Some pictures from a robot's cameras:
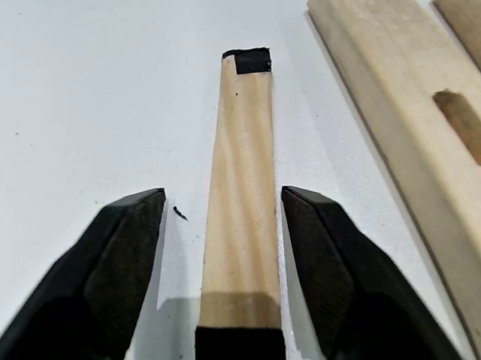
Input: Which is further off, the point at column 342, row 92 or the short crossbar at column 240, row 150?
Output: The point at column 342, row 92.
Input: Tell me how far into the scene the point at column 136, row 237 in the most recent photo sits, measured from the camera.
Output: ~7.3 centimeters.
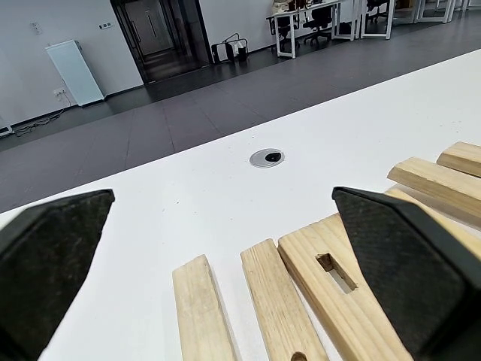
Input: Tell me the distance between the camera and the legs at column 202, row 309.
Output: ~19.9 centimeters.
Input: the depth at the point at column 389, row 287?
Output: ~6.6 centimeters.
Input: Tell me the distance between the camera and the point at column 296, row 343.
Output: ~16.1 centimeters.
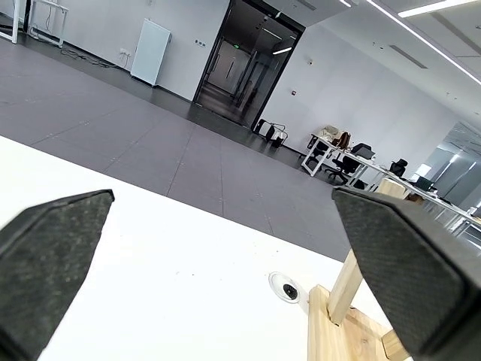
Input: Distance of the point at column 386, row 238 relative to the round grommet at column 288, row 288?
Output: ~36.4 centimeters.
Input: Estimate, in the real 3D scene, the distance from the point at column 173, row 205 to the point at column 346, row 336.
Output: ~35.9 centimeters.
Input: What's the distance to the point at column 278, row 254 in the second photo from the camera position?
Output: ~22.8 centimeters.
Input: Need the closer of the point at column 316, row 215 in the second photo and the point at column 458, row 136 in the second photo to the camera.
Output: The point at column 316, row 215 in the second photo.
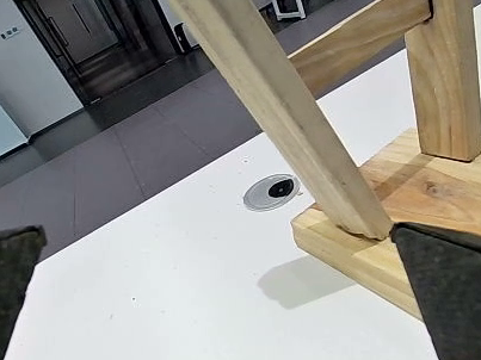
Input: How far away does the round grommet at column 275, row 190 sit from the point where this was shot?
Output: ~41.9 centimeters.
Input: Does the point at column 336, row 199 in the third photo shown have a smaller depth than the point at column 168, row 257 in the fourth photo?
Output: Yep.
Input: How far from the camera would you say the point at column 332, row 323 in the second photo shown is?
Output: ~16.5 centimeters.
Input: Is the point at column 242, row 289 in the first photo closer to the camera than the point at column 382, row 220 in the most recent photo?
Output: Yep.
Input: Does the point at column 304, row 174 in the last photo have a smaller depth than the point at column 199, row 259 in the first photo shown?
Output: Nope.
